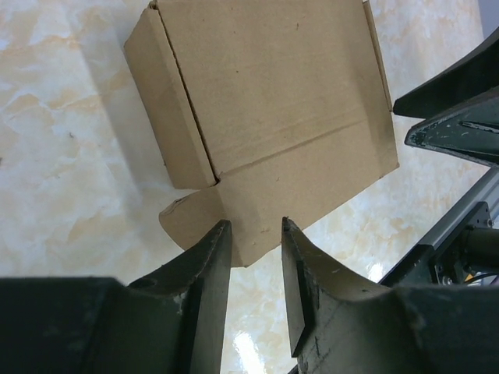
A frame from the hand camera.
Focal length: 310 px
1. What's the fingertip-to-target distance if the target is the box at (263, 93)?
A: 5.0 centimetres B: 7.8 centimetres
B
